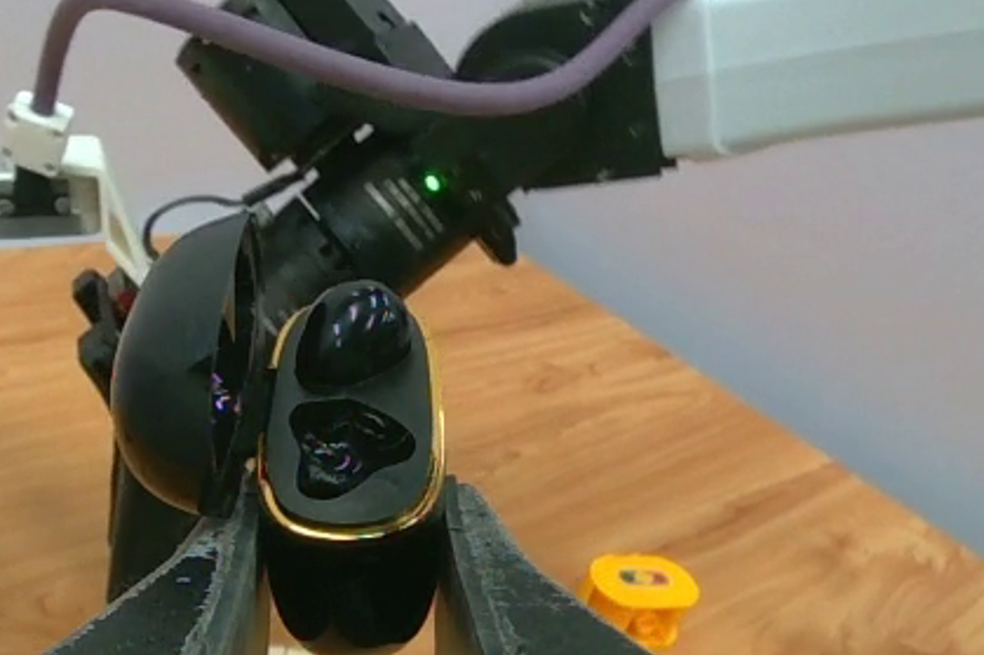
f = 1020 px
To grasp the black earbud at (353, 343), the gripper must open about 15 millimetres.
